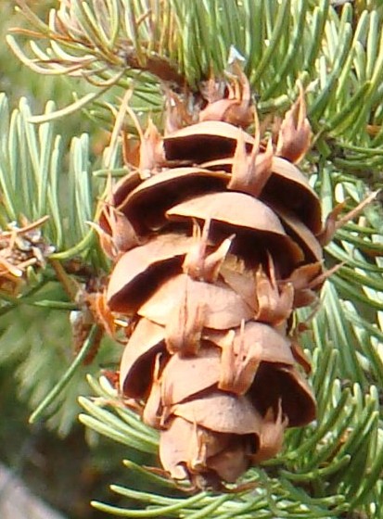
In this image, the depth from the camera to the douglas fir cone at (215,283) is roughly 0.263 m.
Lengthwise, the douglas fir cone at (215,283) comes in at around 0.059 m.
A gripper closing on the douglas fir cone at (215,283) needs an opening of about 0.031 m.
